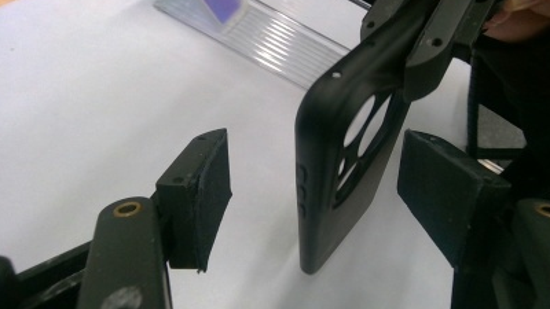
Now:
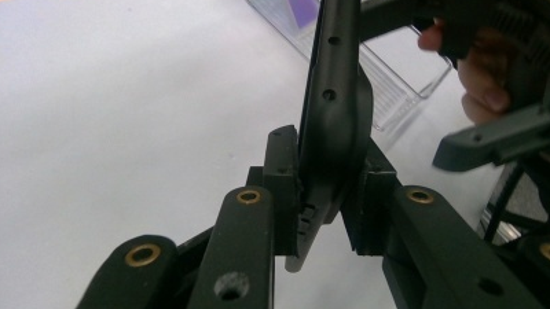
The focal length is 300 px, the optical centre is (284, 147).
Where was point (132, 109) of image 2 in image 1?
[43, 165]
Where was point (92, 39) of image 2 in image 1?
out of view
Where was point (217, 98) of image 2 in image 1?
[147, 123]
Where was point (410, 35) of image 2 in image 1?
[341, 1]
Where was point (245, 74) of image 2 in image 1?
[174, 88]
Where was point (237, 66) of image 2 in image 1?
[162, 81]
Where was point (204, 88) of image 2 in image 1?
[128, 116]
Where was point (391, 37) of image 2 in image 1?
[323, 9]
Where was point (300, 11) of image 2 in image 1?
[218, 4]
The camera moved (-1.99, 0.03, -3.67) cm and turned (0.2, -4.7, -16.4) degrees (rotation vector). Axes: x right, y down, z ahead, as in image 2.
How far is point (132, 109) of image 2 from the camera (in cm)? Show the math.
In image 1: (43, 165)
Lens distortion: small
Without the rotation = (43, 165) rotated by (-0.2, 4.7, 16.4) degrees = (85, 104)
Parallax in x = 85 − 132 = -47 px
Pixels from centre = 85 − 284 = -199 px
Depth = (focal length × move right − pixels from centre × move ahead) ÷ parallax = (300 × (-1.99) − (-199) × (-3.67)) ÷ (-47) = (-597 − 730.33) ÷ (-47) = -1327.33 ÷ (-47) = 28.2 cm
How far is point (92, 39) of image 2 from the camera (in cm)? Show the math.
In image 1: out of view, so can't triangulate
Depth by eye ≈ 29.1 cm
